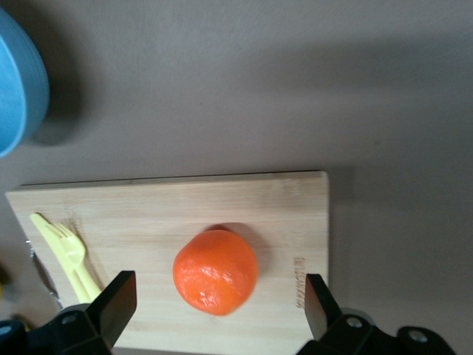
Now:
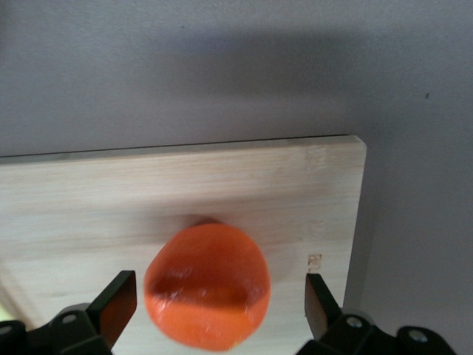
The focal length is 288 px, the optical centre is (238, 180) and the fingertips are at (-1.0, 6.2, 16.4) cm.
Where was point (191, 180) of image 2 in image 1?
[207, 199]
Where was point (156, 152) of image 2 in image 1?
[185, 181]
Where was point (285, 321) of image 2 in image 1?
[281, 309]
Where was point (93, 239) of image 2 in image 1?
[146, 236]
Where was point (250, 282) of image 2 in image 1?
[238, 270]
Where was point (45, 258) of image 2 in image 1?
[116, 247]
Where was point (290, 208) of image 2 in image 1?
[276, 222]
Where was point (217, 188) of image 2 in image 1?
[224, 206]
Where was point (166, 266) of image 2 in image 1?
[186, 255]
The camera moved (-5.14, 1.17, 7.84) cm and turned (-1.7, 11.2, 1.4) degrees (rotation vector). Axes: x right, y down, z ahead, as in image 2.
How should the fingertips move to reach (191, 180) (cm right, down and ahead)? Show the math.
In image 1: (207, 199)
Lens distortion: small
Corrected for the turn = (207, 199) rotated by (1.7, -11.2, -1.4) degrees = (149, 193)
Shift in x = 149 - 191 = -42 px
Pixels from centre = 149 - 238 = -89 px
Depth = (focal length * move right - pixels from centre * move ahead) / shift = (288 * (-5.14) - (-89) * 7.84) / (-42) = (-1480.32 - (-697.76)) / (-42) = -782.56 / (-42) = 18.6 cm
Right of the camera = (x - centre x) * depth / focal length = (191 - 238) * 18.6 / 288 = -3.0 cm
Down from the camera = (y - centre y) * depth / focal length = (180 - 180) * 18.6 / 288 = 0.0 cm
Offset = (right, down, depth) - fingertips = (-3.0, 0.0, 18.6) - (-1.0, 6.2, 16.4) = (-2.0, -6.2, 2.2) cm
Would the fingertips close on that exact spot? no
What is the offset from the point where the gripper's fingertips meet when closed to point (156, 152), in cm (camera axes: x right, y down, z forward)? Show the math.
In image 1: (185, 181)
Lens distortion: small
Corrected for the turn = (185, 181) rotated by (1.7, -11.2, -1.4) degrees = (124, 174)
Shift in x = 124 - 156 = -32 px
Pixels from centre = 124 - 238 = -114 px
Depth = (focal length * move right - pixels from centre * move ahead) / shift = (288 * (-5.14) - (-114) * 7.84) / (-32) = (-1480.32 - (-893.76)) / (-32) = -586.56 / (-32) = 18.3 cm
Right of the camera = (x - centre x) * depth / focal length = (156 - 238) * 18.3 / 288 = -5.2 cm
Down from the camera = (y - centre y) * depth / focal length = (152 - 180) * 18.3 / 288 = -1.8 cm
Offset = (right, down, depth) - fingertips = (-5.2, -1.8, 18.3) - (-1.0, 6.2, 16.4) = (-4.2, -8.0, 1.9) cm
Would the fingertips close on that exact spot? no
